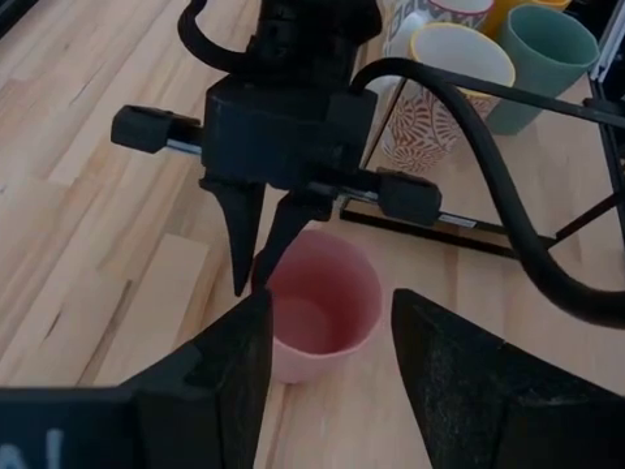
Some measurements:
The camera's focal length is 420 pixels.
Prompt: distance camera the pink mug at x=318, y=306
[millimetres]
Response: 335 millimeters

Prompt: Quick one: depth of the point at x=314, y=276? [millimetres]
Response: 320 millimeters

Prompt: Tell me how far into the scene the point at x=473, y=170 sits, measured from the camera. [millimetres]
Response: 422 millimeters

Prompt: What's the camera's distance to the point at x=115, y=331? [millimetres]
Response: 323 millimeters

